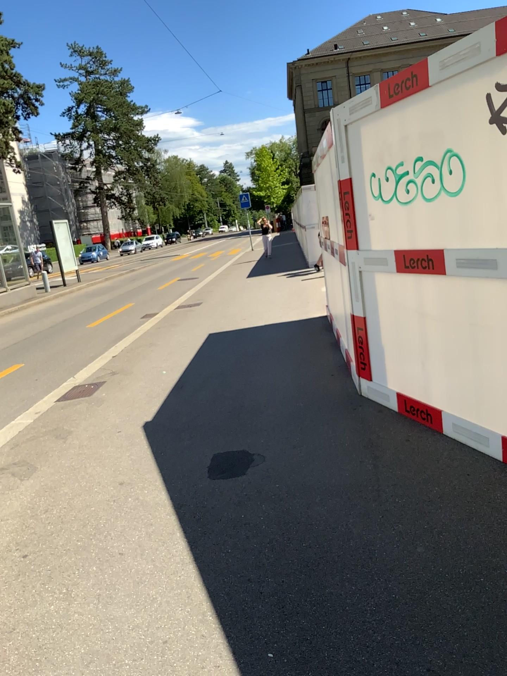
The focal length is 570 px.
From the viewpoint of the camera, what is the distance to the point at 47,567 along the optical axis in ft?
8.75

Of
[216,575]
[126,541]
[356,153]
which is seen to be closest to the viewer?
[216,575]

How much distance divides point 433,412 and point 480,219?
1308 millimetres

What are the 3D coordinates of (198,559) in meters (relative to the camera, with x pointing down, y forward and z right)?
(1.00, 2.54, -0.25)

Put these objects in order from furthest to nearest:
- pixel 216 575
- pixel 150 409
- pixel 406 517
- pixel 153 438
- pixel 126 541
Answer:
pixel 150 409, pixel 153 438, pixel 126 541, pixel 406 517, pixel 216 575

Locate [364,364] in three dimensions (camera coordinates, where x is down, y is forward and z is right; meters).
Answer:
(0.22, 4.43, 0.86)

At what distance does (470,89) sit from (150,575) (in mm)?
2675

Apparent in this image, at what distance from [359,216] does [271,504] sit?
2125 mm

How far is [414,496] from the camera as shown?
279 centimetres

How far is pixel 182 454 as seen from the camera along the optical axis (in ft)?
12.4

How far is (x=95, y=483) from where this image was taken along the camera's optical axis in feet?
11.7

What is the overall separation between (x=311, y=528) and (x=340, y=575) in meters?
0.39

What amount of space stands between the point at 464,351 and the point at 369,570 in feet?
4.67

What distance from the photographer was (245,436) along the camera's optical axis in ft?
12.9

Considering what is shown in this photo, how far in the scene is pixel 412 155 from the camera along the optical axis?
3.26 m

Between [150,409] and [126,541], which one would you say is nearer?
[126,541]

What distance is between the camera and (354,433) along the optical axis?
12.2ft

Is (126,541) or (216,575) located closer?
(216,575)

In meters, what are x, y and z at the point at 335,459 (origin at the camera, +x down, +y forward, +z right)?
(0.73, 3.36, 0.48)

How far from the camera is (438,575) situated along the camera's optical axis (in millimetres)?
2191

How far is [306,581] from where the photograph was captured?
2279 mm

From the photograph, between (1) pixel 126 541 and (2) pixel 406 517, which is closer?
(2) pixel 406 517

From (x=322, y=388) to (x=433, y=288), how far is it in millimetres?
1666
